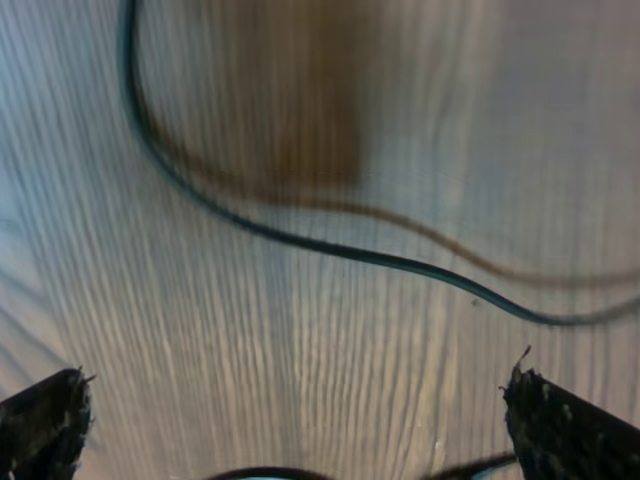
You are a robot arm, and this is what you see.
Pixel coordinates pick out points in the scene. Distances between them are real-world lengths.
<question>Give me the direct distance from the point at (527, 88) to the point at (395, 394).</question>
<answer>14.0 cm</answer>
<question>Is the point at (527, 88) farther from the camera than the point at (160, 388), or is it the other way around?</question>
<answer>The point at (160, 388)</answer>
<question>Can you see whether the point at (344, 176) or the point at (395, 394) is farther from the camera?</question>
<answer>The point at (395, 394)</answer>
